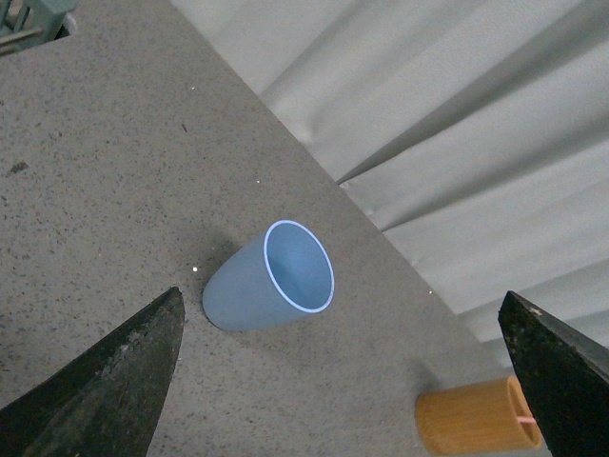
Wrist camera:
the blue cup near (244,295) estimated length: 0.12 metres
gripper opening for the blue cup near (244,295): 0.07 metres
